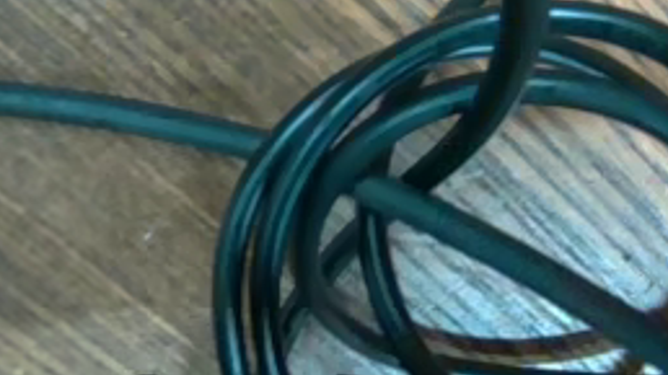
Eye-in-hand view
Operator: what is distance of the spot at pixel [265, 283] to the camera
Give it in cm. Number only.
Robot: 10.2
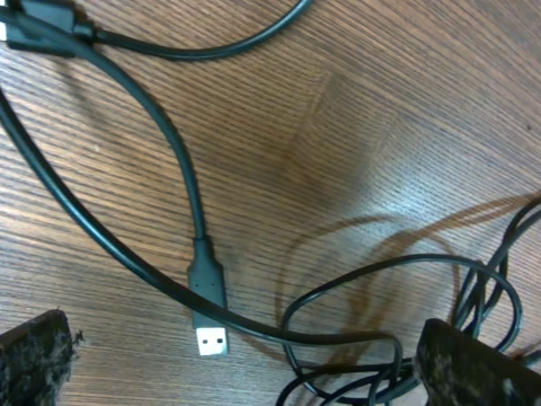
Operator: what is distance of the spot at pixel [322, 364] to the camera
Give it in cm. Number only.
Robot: 19.3
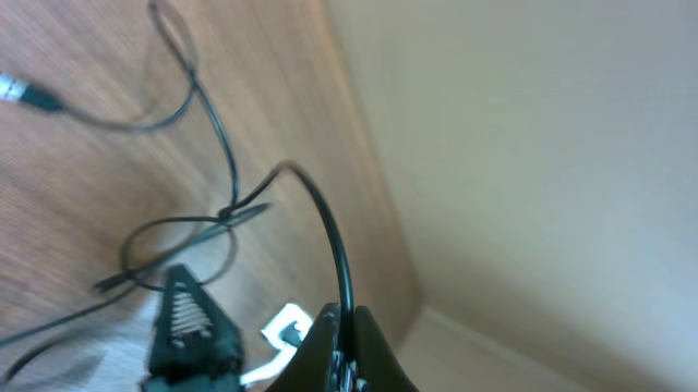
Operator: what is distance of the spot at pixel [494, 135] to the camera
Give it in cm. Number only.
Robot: 40.7
